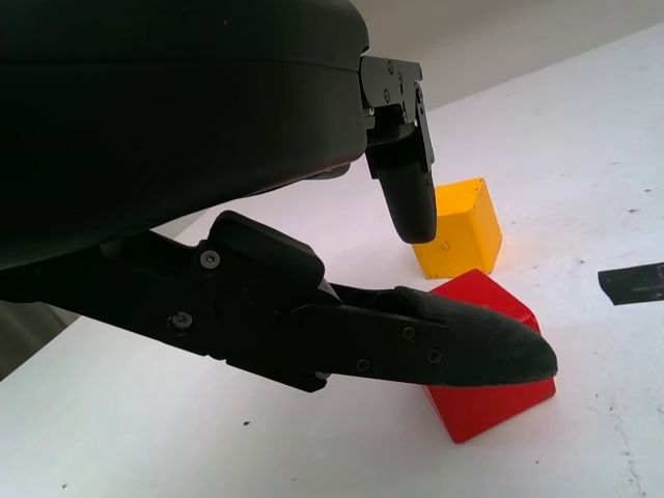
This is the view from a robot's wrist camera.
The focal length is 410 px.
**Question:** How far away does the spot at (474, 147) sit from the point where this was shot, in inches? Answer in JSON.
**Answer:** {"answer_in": 16.6}

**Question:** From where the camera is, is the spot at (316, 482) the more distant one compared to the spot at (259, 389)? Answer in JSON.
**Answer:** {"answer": false}

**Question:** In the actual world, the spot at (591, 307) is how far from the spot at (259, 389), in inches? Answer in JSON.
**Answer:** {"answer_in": 7.4}

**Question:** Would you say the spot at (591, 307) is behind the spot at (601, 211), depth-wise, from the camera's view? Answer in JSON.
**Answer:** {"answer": false}

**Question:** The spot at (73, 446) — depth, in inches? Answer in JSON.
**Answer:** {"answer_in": 11.4}

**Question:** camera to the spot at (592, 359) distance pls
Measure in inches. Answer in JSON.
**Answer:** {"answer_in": 6.7}

